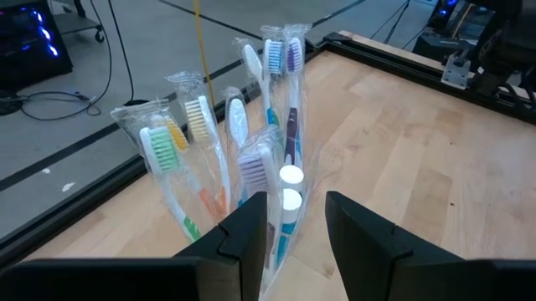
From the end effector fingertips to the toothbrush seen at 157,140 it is three inches.
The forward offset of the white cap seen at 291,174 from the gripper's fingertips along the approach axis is five inches.
